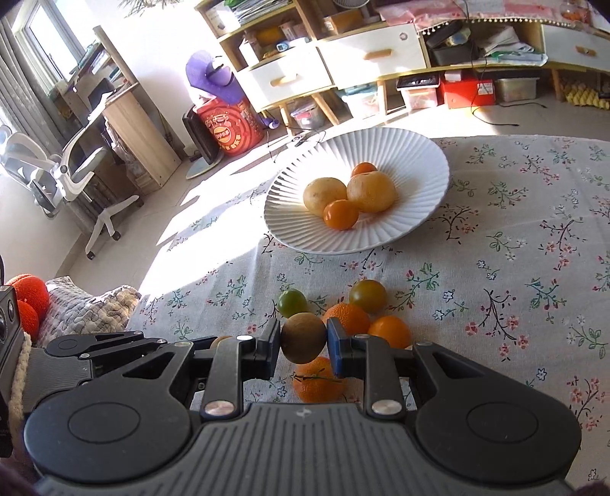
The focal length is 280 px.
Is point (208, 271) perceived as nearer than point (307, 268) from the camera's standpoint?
No

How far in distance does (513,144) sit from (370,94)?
0.91 meters

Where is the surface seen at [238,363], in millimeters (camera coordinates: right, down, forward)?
(-19, 30, 77)

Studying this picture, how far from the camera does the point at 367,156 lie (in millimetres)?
334

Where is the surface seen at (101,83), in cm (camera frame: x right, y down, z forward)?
(-144.8, -126.4, 135.5)

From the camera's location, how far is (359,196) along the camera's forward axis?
0.27m

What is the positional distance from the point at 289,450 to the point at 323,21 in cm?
120.5

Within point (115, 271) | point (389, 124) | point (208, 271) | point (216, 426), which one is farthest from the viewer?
point (115, 271)

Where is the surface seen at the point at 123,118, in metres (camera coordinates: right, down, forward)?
(-1.113, -0.878, 1.351)

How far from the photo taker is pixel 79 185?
3.974 ft

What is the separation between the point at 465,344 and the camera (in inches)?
6.91

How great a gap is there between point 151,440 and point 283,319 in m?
0.22

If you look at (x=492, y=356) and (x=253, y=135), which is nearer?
(x=492, y=356)

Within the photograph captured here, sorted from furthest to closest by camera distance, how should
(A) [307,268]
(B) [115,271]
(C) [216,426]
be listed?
1. (B) [115,271]
2. (A) [307,268]
3. (C) [216,426]

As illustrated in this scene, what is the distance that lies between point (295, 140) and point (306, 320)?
1209 millimetres

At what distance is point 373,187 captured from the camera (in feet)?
0.86

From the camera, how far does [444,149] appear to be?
0.31 m

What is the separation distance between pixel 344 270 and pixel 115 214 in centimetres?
195.1

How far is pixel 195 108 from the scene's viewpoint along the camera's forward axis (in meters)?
1.23

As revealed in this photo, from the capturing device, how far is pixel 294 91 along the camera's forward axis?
3.386 ft

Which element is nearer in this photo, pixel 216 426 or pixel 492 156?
pixel 216 426

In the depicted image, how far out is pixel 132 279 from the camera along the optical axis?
112.4 centimetres

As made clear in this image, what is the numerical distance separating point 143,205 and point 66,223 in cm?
88.0
